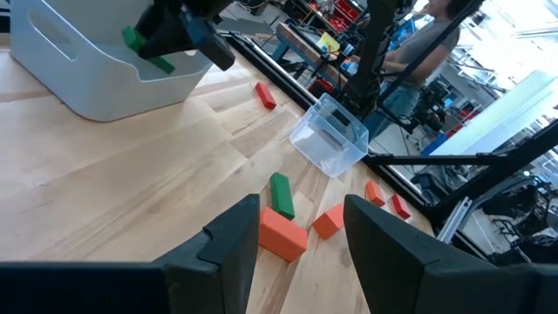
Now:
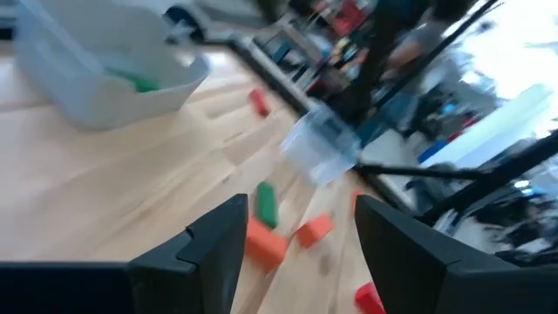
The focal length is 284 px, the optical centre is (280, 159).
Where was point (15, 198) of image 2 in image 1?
[16, 190]
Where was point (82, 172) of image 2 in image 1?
[87, 163]
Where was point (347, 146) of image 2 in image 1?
[356, 136]
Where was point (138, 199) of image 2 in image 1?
[148, 191]
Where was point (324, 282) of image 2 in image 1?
[347, 272]
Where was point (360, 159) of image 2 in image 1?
[368, 151]
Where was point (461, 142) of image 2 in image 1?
[464, 134]
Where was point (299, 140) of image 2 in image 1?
[308, 132]
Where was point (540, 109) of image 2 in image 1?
[541, 97]
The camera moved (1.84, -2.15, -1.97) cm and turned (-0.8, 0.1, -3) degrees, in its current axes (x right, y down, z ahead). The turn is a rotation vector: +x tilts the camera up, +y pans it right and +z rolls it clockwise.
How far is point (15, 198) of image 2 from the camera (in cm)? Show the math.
In image 1: (16, 190)
Lens distortion: small
With the camera's turn undone = (16, 190) rotated by (0.8, -0.1, 3) degrees = (14, 172)
Parallax in y = 172 - 198 = -26 px
Pixels from centre = 172 - 159 = 13 px
Depth = (focal length × move down - pixels from centre × move ahead) / parallax = (284 × (-2.15) - 13 × (-1.97)) / (-26) = (-610.6 - (-25.61)) / (-26) = -584.99 / (-26) = 22.5 cm
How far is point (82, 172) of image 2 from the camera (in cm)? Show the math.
In image 1: (87, 163)
Lens distortion: small
With the camera's turn undone = (87, 163) rotated by (0.8, -0.1, 3) degrees = (86, 149)
Parallax in y = 149 - 172 = -23 px
Pixels from centre = 149 - 159 = -10 px
Depth = (focal length × move down - pixels from centre × move ahead) / parallax = (284 × (-2.15) - (-10) × (-1.97)) / (-23) = (-610.6 - 19.7) / (-23) = -630.3 / (-23) = 27.4 cm
